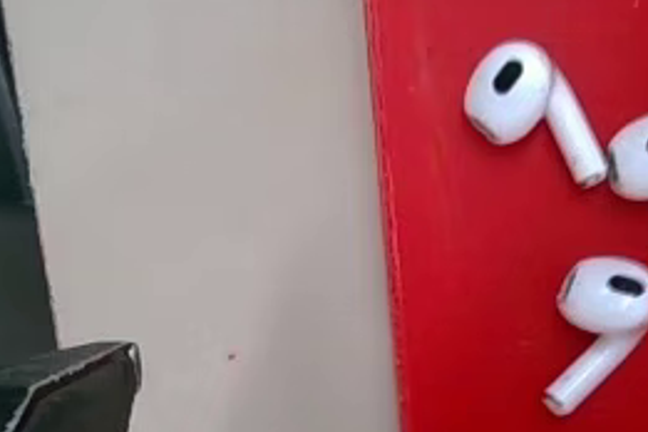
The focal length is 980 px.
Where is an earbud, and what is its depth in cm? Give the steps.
Location: (517, 88)
Edge pixels: (482, 61), (600, 179)
Size in the image = √((600 − 482)² + (179 − 61)²) = 167 px
True size ≈ 3.2 cm
Distance = focal length × true size / size in the image = 980 × 3.2 / 167 = 18.8 cm
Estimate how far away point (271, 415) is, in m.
0.191
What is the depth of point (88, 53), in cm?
18.3
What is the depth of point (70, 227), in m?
0.185
